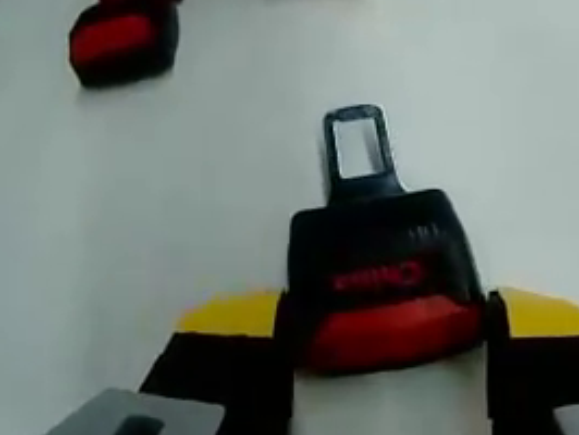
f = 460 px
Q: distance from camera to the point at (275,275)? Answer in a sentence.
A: Looking through the camera, the point at (275,275) is about 146 mm away.
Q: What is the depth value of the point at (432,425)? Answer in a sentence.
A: The camera's distance to the point at (432,425) comes out to 114 mm.
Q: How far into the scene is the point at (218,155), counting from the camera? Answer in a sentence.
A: The estimated depth of the point at (218,155) from the camera is 174 mm.
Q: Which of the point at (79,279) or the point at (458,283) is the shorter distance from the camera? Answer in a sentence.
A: Depth-wise, of the point at (79,279) and the point at (458,283), the nearer is the point at (458,283).
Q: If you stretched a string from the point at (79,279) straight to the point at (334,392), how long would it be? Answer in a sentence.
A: The straight-line distance between the point at (79,279) and the point at (334,392) is 99 mm.
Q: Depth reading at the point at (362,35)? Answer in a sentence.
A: The point at (362,35) appears at a camera distance of 189 mm.
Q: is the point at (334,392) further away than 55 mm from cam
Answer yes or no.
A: Yes.
